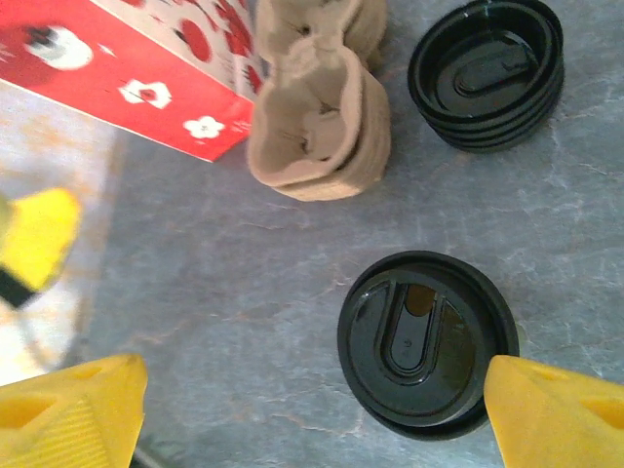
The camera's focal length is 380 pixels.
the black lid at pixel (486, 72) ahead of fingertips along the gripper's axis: 19.9 centimeters.
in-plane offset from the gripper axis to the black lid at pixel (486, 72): 11.1 centimeters right, 5.7 centimeters up.
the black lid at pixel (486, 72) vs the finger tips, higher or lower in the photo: Higher.
